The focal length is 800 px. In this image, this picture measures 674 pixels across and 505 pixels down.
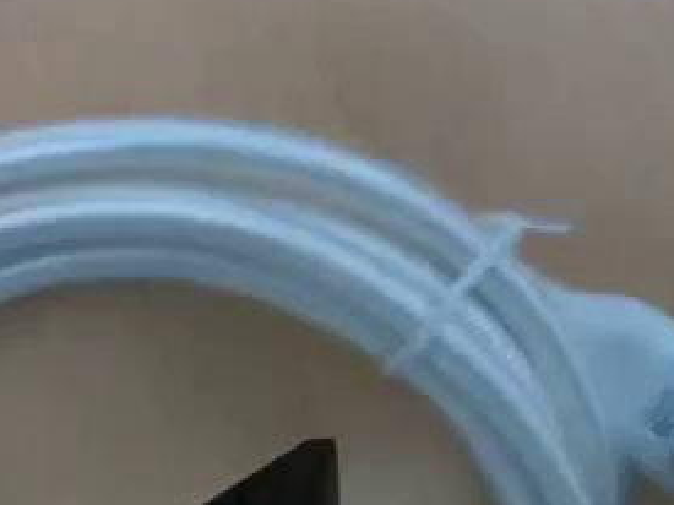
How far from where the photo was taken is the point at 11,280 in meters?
0.107

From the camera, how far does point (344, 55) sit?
103 mm

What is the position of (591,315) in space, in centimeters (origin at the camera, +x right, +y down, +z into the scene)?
(3.5, 0.8, 10.4)

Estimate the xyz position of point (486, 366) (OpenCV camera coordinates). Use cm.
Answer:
(2.0, 1.5, 10.1)

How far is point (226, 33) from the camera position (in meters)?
0.103

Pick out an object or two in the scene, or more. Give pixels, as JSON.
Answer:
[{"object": "coiled white cable", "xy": [136, 349]}]

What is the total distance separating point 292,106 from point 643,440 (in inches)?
2.57

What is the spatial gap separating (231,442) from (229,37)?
5.5 centimetres

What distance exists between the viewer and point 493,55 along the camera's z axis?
10.2 centimetres

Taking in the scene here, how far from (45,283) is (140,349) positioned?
0.58 inches

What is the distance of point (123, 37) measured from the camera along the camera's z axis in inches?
4.08

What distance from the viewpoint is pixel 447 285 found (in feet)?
0.337

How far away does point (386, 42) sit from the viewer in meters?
0.102

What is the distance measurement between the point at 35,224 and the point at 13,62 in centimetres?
2.0

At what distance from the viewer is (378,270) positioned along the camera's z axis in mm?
101
